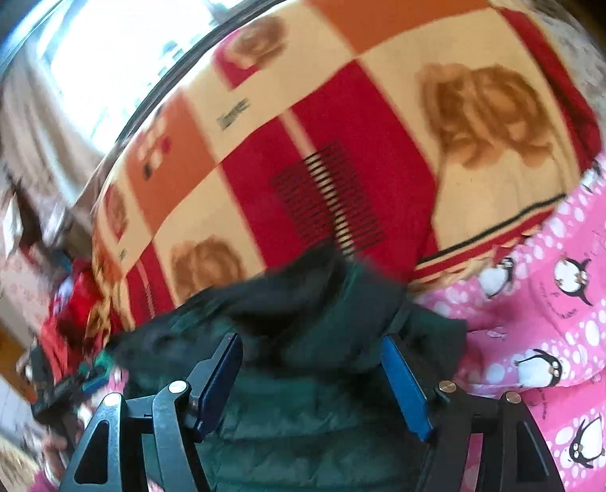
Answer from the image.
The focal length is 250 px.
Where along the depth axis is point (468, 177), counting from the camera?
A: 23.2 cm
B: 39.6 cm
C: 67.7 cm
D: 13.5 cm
A
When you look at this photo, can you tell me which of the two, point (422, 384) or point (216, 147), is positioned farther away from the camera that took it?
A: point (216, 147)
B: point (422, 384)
A
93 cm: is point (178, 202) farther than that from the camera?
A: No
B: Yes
A
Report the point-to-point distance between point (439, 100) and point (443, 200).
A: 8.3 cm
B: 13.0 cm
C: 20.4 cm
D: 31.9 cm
B
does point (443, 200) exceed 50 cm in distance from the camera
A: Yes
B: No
B
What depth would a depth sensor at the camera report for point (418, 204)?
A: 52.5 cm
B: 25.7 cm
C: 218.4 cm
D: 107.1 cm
B
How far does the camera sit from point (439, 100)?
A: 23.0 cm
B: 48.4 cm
A
